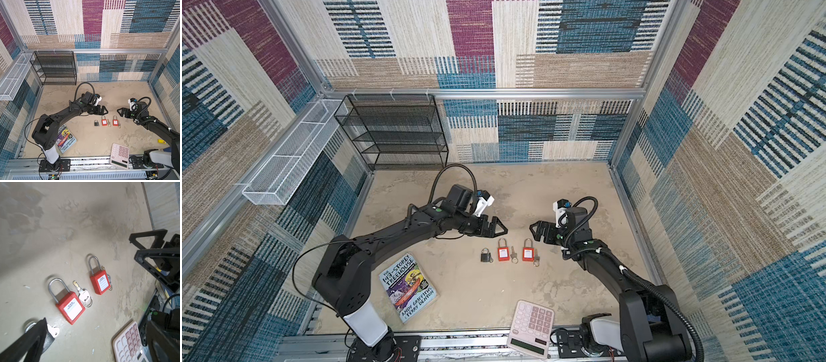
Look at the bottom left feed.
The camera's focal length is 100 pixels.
Aiming the end effector at the silver key at <53, 332> requires, in the camera image, a move down.
Along the gripper's pointing direction, the silver key at <53, 332> lies ahead of the fingertips by 5.9 centimeters.
